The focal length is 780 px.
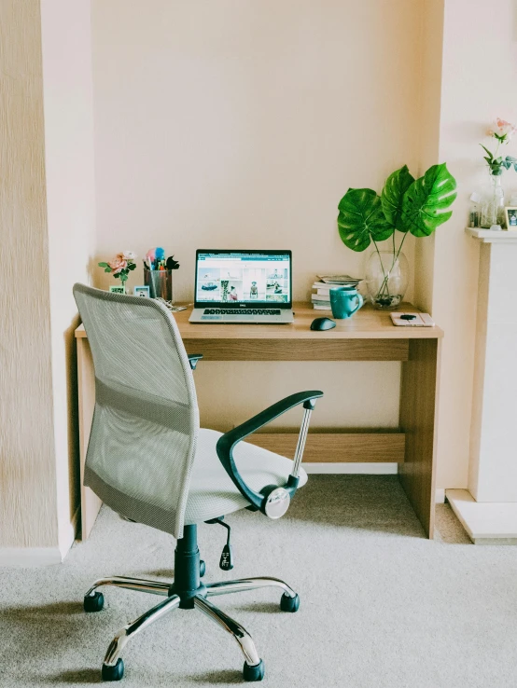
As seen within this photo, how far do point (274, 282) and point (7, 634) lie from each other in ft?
5.36

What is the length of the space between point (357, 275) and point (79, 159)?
1.27 m

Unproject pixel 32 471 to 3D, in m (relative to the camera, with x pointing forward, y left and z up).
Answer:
(2.65, 0.77, -0.43)

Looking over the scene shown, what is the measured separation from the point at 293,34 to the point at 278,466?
1938 mm

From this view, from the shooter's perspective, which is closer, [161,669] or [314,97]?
[161,669]

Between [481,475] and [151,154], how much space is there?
1912mm

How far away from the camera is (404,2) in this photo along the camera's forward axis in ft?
10.6

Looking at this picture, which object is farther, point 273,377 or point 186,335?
point 273,377

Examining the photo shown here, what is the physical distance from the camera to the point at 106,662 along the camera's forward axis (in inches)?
82.5

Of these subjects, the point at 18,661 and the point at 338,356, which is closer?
the point at 18,661

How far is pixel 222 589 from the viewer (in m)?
2.35

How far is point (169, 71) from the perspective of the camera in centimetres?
324

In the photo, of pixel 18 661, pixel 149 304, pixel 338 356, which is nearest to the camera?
pixel 149 304

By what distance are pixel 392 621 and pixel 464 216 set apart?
5.23 ft

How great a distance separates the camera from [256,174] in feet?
10.9

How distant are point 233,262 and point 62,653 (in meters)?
1.63

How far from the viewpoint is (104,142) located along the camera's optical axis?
10.8ft

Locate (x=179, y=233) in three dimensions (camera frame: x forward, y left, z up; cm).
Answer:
(337, 34, 48)

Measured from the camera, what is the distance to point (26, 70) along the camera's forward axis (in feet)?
7.93

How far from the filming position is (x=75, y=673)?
2.13 meters

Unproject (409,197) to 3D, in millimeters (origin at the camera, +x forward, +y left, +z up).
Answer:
(3057, -593, 579)

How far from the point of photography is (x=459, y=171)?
3.08 meters

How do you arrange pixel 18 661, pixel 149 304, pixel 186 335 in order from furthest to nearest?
1. pixel 186 335
2. pixel 18 661
3. pixel 149 304
